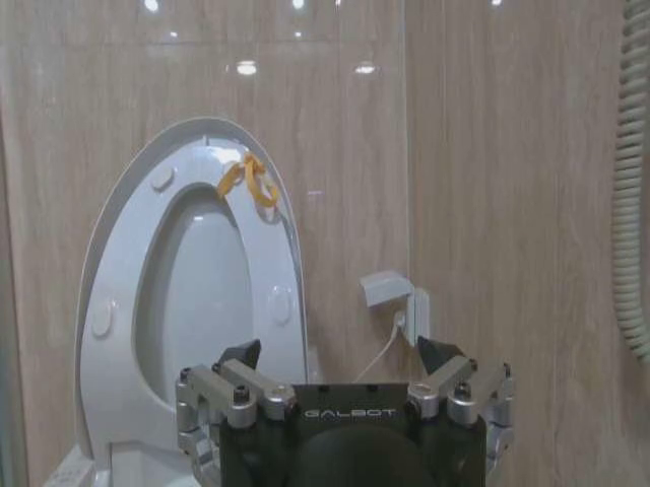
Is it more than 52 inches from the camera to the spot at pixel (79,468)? No
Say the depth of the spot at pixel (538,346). Measured from the camera, the spot at pixel (538,346) is 16.3 inches away.
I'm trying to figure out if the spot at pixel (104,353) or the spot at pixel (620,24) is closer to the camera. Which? Of the spot at pixel (104,353) and the spot at pixel (620,24), the one in front from the camera's view is the spot at pixel (620,24).
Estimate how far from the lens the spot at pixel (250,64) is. The camera depth at the spot at pixel (250,64) is 34.1 inches.
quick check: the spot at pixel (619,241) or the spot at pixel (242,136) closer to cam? From the camera's viewpoint, the closer of the spot at pixel (619,241) and the spot at pixel (242,136) is the spot at pixel (619,241).
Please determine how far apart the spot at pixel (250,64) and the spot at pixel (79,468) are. The real-world distance between the spot at pixel (250,64) and the spot at pixel (79,468) is approximately 30.1 inches.
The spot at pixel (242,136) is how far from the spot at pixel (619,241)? Straight-line distance, the spot at pixel (619,241) to the spot at pixel (242,136): 22.1 inches.
